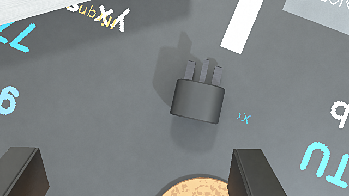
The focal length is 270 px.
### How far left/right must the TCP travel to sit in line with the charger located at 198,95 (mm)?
right 31 mm

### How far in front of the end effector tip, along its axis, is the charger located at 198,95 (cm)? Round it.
~10 cm

